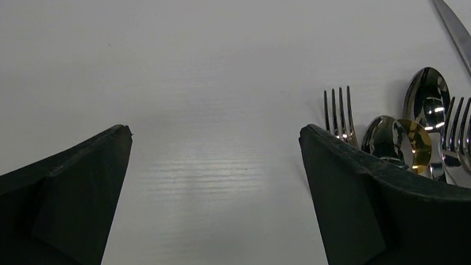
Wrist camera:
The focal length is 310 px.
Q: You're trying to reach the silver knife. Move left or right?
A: right
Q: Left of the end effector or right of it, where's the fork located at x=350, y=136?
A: right
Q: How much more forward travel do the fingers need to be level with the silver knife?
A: 13.1 cm
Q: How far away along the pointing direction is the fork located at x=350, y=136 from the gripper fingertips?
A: 5.5 cm
